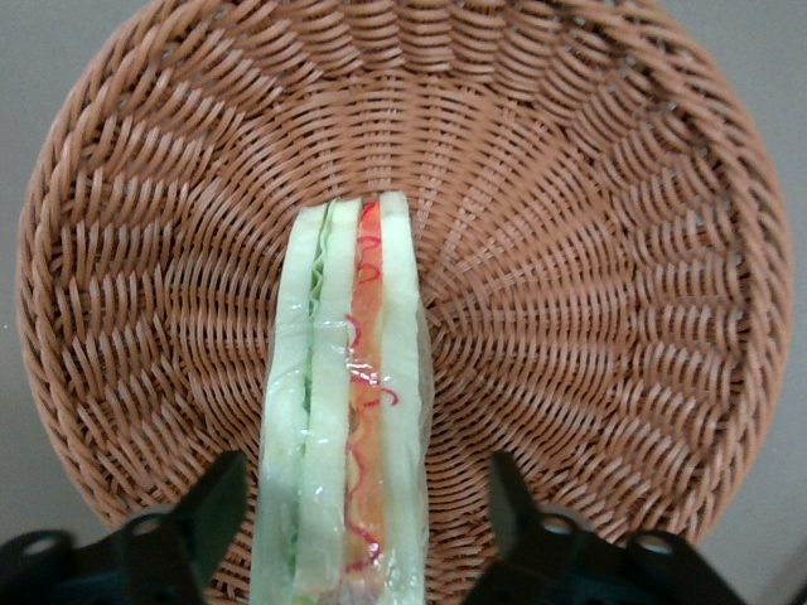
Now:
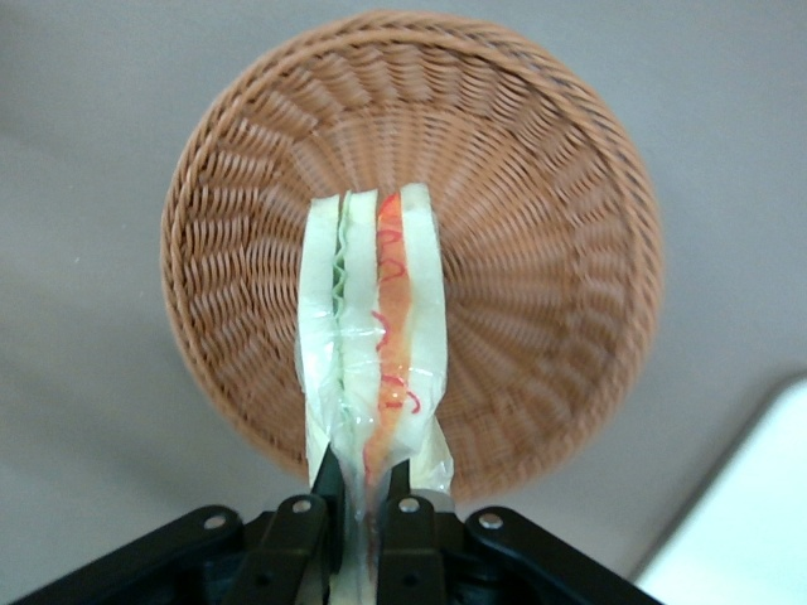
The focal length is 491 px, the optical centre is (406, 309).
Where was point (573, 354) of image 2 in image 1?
[626, 444]
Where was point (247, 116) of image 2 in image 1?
[170, 65]
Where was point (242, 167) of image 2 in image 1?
[162, 146]
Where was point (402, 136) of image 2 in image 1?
[406, 121]
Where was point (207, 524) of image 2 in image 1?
on the gripper
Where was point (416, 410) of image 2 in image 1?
moved
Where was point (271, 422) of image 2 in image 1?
hidden
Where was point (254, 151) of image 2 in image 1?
[181, 125]
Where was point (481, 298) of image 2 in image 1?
[502, 358]
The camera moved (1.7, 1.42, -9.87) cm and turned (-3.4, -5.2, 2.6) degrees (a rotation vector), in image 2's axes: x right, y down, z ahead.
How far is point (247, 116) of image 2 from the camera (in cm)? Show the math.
Match in image 1: (170, 65)
Lens distortion: small
With the camera's turn undone = (170, 65) rotated by (3.4, 5.2, -2.6) degrees = (205, 48)
Parallax in y = 48 - 116 = -68 px
Pixels from centre = 48 - 309 = -261 px
Depth = (focal length * move down - pixels from centre * move ahead) / parallax = (491 * 1.42 - (-261) * (-9.87)) / (-68) = (697.22 - 2576.07) / (-68) = -1878.85 / (-68) = 27.6 cm
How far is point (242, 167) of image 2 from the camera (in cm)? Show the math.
Match in image 1: (162, 146)
Lens distortion: small
With the camera's turn undone = (162, 146) rotated by (3.4, 5.2, -2.6) degrees = (203, 130)
Parallax in x = 203 - 242 = -39 px
Pixels from centre = 203 - 406 = -203 px
Depth = (focal length * move right - pixels from centre * move ahead) / parallax = (491 * 1.7 - (-203) * (-9.87)) / (-39) = (834.7 - 2003.61) / (-39) = -1168.91 / (-39) = 30.0 cm
